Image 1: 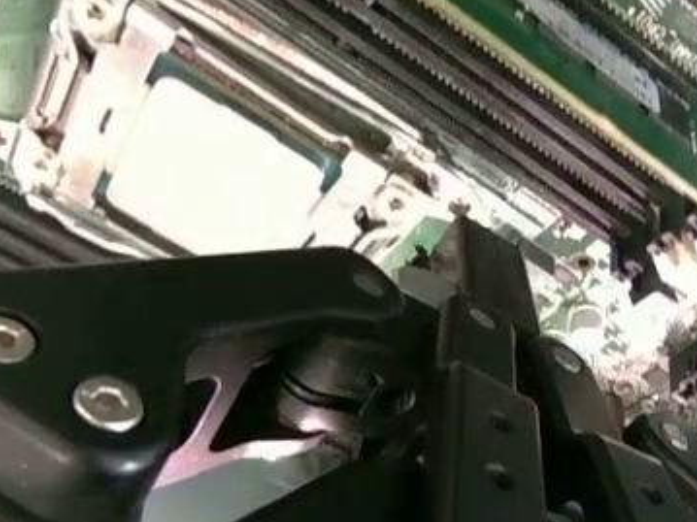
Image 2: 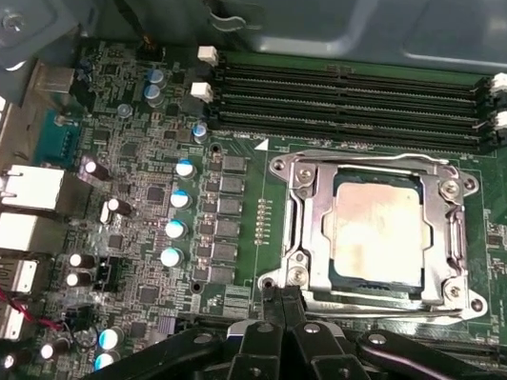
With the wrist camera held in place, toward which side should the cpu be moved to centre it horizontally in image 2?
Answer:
left
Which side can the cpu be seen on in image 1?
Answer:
left
